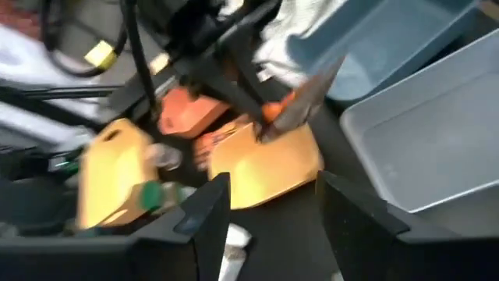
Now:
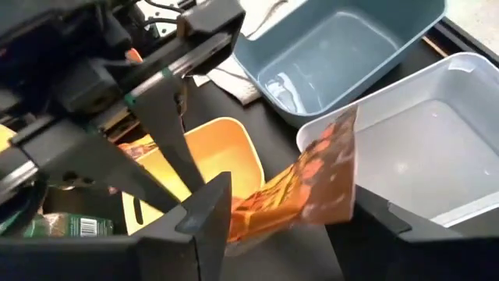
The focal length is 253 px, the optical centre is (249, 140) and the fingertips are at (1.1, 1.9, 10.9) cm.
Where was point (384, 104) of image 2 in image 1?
[432, 81]
